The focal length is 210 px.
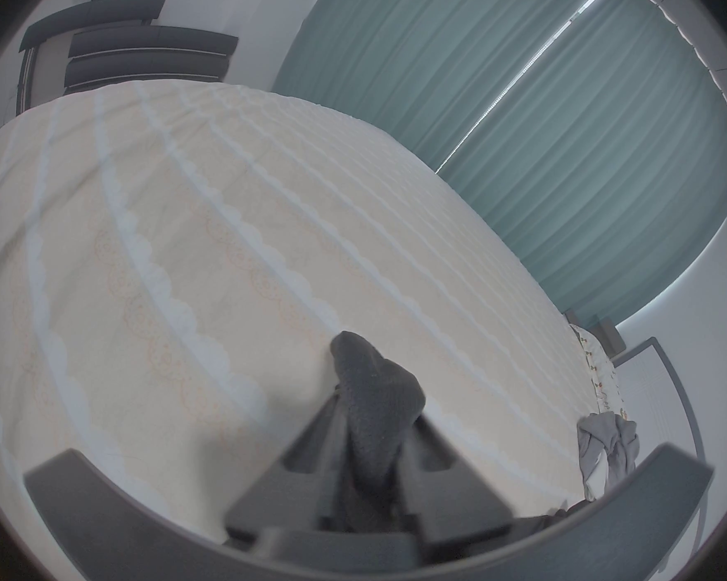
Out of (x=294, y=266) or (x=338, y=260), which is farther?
(x=338, y=260)

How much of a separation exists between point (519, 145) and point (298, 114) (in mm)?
1185

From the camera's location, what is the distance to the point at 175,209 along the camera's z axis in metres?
0.126

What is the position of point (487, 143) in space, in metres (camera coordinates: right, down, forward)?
(0.704, -0.832, 0.948)

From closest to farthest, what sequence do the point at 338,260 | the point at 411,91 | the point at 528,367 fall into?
1. the point at 338,260
2. the point at 528,367
3. the point at 411,91

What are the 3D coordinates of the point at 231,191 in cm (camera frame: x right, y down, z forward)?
(-12.4, -9.1, 16.9)

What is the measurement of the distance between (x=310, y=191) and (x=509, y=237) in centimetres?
134.2

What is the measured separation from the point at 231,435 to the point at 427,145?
58.33 inches

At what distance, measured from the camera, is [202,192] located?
0.149 metres

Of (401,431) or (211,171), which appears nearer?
(401,431)

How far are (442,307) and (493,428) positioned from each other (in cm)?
14.5

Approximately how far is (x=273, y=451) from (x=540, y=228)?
1509 mm

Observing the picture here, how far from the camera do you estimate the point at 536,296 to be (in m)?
0.681

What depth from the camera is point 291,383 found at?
116 millimetres

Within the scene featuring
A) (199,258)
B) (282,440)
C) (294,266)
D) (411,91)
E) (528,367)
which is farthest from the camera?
(411,91)

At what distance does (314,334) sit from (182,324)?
81 mm

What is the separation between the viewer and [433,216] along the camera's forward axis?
17.29 inches

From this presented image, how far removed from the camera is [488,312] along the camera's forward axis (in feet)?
1.024

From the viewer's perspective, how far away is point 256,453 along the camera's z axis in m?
0.086

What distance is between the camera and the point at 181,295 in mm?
105

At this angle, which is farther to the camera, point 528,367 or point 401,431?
point 528,367

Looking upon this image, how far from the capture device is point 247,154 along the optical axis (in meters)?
0.214

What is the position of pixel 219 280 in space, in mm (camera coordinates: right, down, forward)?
(-94, -6, 124)
